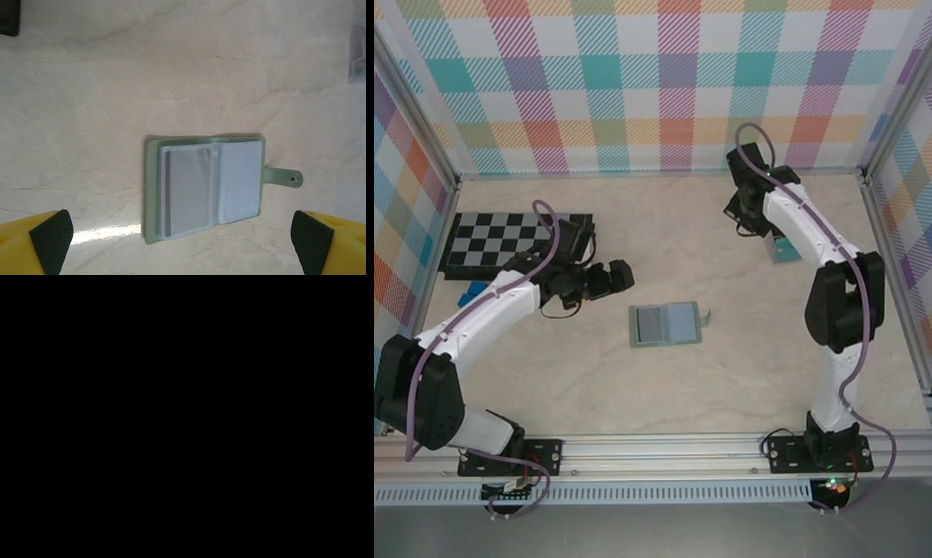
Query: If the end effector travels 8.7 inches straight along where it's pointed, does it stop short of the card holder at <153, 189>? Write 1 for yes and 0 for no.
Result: 0
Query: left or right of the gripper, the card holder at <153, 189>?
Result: left
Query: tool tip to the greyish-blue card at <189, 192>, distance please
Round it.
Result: roughly 6 inches
